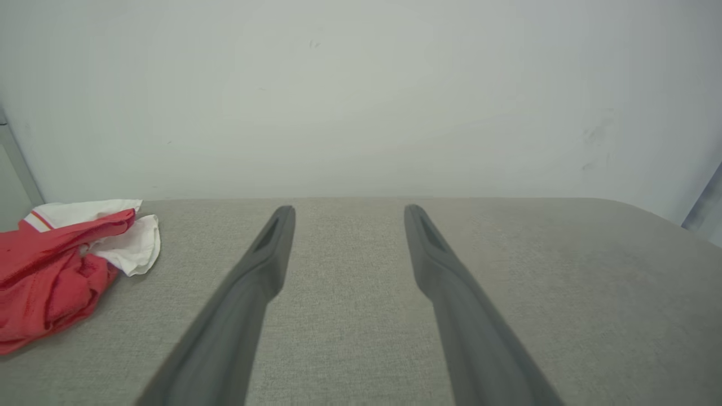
What's the depth to the surface at (x=144, y=289)?
26.7 cm
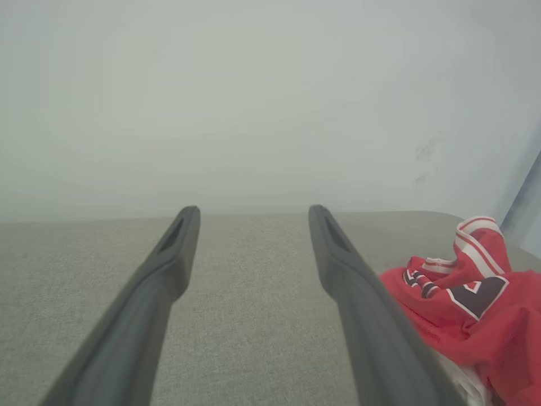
What's the depth to the surface at (x=141, y=327)?
6.4 cm
